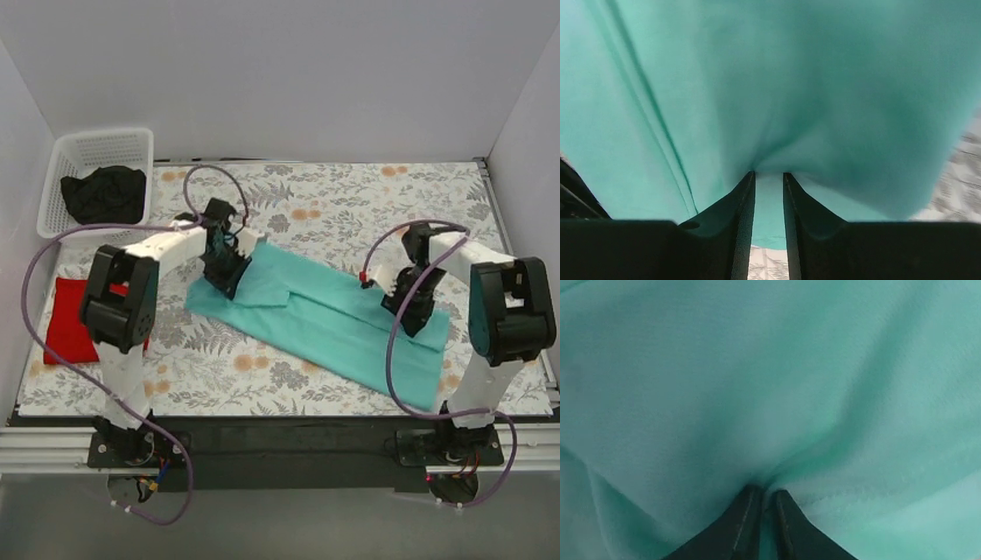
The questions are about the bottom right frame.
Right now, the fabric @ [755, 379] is 0.042 metres from the gripper tips.
